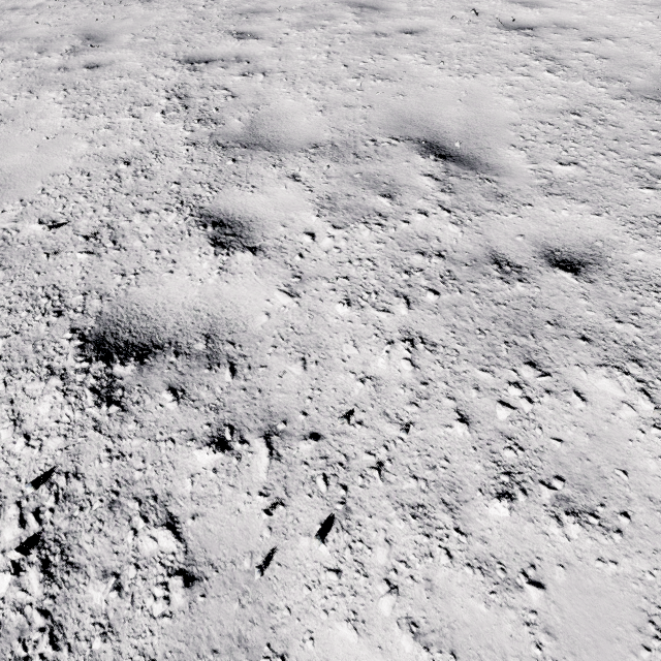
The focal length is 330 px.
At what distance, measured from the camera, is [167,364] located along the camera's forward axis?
5.99 feet

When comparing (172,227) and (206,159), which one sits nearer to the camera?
(172,227)

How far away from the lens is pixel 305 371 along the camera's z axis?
1.77 m

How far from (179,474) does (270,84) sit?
4.02m

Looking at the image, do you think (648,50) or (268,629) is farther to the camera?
(648,50)

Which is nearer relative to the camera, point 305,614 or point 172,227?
point 305,614

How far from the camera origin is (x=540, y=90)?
11.0 ft

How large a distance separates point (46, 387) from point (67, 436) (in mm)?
346

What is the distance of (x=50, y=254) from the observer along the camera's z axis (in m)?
2.34

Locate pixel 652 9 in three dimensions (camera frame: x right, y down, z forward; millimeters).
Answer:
(4320, -4306, 4438)

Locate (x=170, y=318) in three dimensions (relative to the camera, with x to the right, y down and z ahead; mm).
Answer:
(-963, -72, 1995)

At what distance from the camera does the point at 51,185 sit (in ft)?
9.20

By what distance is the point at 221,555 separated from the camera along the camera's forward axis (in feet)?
4.45

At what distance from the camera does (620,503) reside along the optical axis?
4.60ft

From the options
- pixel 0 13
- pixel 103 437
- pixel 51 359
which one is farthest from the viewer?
pixel 0 13

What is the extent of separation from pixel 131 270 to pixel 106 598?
1790mm

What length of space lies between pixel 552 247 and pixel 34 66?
6485 mm

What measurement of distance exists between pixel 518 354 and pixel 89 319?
2.50m

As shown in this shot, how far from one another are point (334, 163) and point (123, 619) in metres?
3.06

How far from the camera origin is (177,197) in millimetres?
2643

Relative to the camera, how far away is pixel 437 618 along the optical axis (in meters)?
1.23

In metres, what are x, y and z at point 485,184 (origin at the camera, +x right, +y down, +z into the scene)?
(1.21, -1.13, 2.57)

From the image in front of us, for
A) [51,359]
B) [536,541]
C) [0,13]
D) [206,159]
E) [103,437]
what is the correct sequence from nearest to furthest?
[536,541]
[103,437]
[51,359]
[206,159]
[0,13]
